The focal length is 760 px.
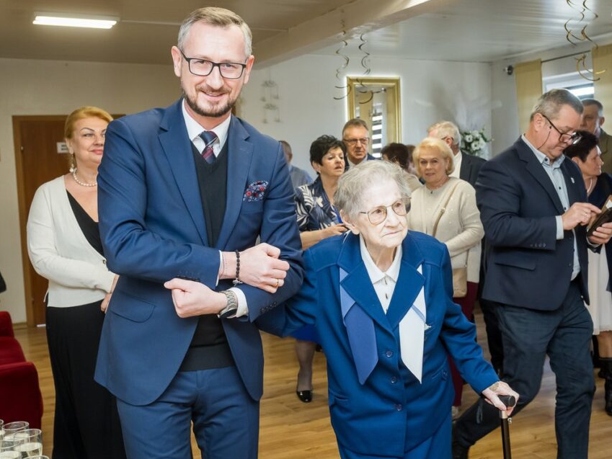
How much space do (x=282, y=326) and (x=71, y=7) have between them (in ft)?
15.8

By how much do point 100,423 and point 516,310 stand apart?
6.17ft

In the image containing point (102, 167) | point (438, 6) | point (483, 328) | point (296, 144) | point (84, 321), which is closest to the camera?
point (102, 167)

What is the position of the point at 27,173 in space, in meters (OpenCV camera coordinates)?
(-3.23, -0.65, 8.83)

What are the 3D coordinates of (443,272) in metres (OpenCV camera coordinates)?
(0.42, 0.13, 2.34)

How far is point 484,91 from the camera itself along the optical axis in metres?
10.5

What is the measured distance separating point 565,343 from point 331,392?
1523 millimetres

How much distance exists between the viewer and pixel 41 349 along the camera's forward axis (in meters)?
7.59

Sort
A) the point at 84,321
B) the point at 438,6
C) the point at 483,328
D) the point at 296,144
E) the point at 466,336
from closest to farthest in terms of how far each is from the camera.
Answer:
the point at 466,336
the point at 84,321
the point at 438,6
the point at 483,328
the point at 296,144

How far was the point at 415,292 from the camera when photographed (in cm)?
225

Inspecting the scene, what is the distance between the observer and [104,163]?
6.28 ft

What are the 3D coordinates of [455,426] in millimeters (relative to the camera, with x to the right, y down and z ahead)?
(735, 964, 3725)

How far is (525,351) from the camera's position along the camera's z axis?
3.37 metres

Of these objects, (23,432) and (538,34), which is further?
(538,34)

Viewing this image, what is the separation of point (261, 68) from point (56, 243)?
19.8 ft

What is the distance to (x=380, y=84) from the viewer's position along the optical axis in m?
9.97

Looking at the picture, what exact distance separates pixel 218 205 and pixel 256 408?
0.56 m

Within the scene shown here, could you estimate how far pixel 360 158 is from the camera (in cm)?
526

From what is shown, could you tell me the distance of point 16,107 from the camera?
28.5 ft

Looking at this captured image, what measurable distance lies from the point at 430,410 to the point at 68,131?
1960 mm

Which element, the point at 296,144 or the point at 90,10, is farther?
the point at 296,144

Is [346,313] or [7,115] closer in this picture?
[346,313]

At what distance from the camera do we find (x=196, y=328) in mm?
1922
